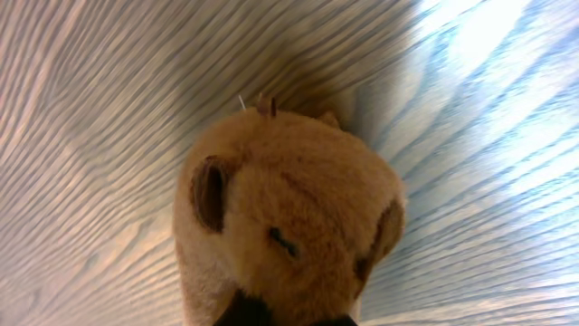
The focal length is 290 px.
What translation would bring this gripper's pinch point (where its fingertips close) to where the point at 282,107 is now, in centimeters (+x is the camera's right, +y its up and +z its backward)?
(-0.2, 5.7, -2.5)

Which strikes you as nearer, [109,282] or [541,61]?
[541,61]

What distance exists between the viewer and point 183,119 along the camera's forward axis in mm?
134

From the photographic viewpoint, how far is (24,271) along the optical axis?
0.822 feet

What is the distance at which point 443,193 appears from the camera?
0.122 metres

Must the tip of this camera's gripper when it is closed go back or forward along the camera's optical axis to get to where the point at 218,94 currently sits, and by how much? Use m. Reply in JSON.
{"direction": "forward", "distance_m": 0.029}

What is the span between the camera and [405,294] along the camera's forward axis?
15.6 cm

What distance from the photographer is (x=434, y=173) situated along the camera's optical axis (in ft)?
0.388

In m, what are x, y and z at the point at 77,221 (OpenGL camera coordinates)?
(-0.144, -0.039, -0.196)

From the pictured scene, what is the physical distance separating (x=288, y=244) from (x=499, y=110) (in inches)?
3.42

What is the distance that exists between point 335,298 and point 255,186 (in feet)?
0.116

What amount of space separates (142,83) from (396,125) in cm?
11.0

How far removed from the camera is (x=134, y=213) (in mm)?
177

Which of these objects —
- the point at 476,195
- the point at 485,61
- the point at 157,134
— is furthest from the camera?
the point at 157,134

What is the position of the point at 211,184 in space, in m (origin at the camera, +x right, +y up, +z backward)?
(-0.023, -0.006, -0.086)

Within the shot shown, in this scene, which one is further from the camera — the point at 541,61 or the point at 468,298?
the point at 468,298

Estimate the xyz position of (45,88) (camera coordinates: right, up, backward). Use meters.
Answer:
(-0.122, 0.038, -0.145)

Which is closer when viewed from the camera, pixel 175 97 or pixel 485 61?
pixel 485 61

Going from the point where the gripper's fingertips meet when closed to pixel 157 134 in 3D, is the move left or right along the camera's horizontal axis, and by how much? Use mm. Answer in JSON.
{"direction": "left", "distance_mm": 64}

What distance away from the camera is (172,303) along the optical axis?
0.219 m

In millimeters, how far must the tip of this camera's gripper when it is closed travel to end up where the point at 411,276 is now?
85

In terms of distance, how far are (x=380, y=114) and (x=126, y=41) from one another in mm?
109

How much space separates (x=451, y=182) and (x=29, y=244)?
0.295 metres

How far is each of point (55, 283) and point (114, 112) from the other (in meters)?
0.203

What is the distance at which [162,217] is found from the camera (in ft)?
0.566

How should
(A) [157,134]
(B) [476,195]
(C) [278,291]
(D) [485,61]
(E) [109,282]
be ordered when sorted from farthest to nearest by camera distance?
(E) [109,282], (A) [157,134], (B) [476,195], (D) [485,61], (C) [278,291]

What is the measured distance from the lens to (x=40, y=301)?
275 mm
